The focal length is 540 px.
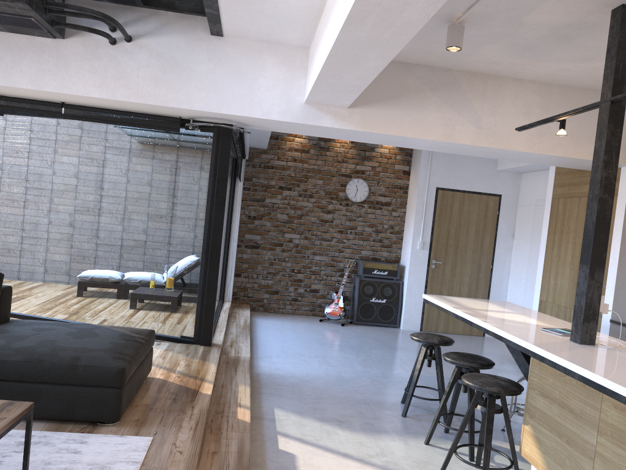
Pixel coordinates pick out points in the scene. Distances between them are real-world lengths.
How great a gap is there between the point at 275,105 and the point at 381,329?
429 cm

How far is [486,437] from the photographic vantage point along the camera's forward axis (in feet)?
10.2

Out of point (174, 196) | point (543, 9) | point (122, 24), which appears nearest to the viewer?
point (543, 9)

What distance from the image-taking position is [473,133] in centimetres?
468

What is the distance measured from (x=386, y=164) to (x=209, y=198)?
12.9 feet

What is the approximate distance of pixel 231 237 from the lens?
761 centimetres

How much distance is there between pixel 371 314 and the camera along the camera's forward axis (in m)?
7.99

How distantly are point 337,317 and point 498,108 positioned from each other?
4032 mm

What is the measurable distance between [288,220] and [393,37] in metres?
5.51

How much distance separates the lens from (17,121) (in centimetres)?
535

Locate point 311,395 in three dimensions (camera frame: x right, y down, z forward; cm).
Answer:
(-1, 128, 455)

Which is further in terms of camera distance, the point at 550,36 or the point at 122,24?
the point at 122,24

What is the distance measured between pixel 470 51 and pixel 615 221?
2254 millimetres

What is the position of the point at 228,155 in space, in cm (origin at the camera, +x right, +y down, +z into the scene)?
(-77, -80, 495)

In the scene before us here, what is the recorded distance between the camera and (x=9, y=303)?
3.81 meters

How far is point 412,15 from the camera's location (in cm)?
243

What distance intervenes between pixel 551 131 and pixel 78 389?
4224 mm

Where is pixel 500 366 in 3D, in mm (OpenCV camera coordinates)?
(2193, 1432, 6323)

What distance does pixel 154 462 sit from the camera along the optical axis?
2665 mm

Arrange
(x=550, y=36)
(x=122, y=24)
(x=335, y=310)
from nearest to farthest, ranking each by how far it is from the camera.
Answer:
(x=550, y=36) → (x=122, y=24) → (x=335, y=310)

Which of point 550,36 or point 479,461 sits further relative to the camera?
point 550,36

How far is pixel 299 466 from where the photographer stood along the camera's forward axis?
3.22 meters

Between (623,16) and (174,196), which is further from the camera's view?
(174,196)
